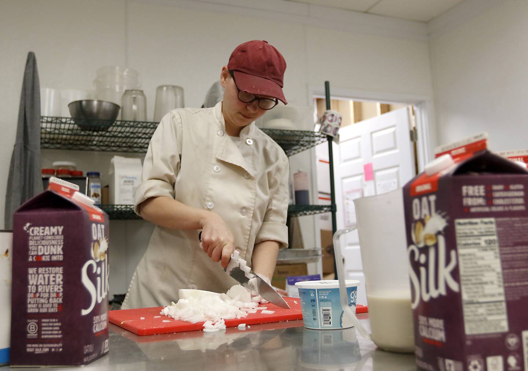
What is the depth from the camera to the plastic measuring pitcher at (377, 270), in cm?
58.4
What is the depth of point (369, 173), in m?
3.936
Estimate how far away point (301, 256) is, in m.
2.615
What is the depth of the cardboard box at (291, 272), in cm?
260.7
